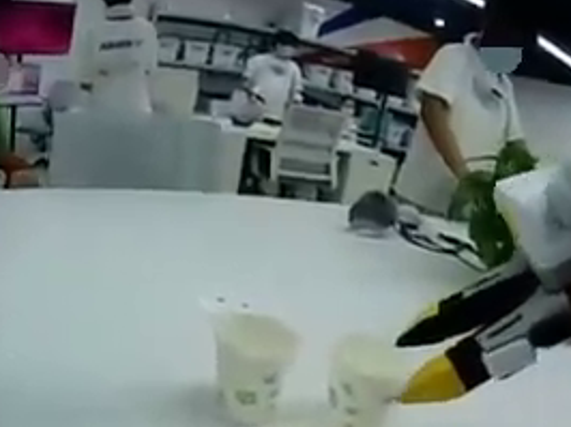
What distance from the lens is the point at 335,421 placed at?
395mm

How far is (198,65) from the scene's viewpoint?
485.0cm

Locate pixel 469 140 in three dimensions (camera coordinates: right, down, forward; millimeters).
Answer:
(629, -280, 1488)

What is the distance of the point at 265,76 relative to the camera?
392.2 centimetres

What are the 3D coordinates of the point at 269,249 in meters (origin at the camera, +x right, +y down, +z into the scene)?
(-0.030, 0.069, 0.857)

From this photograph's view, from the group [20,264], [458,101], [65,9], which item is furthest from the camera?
[65,9]

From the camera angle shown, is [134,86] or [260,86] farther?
[260,86]

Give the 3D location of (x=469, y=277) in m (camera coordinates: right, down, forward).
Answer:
(0.412, 0.129, 0.956)

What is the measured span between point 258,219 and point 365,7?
539.4 centimetres

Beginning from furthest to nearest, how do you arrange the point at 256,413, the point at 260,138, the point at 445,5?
the point at 445,5 > the point at 260,138 > the point at 256,413

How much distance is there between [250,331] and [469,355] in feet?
0.655

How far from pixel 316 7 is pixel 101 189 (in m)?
5.068

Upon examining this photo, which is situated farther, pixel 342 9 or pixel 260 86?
pixel 342 9

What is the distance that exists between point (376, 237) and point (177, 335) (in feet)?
2.262

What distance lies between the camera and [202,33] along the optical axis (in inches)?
187.92

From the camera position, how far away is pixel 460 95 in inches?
57.66

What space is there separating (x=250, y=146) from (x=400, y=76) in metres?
1.842

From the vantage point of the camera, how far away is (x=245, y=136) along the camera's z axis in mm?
3068

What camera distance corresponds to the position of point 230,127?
312.5cm

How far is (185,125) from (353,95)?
4641 mm

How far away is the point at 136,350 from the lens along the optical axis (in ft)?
1.537

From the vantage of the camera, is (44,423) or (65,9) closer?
(44,423)

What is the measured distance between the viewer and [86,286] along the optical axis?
594 mm
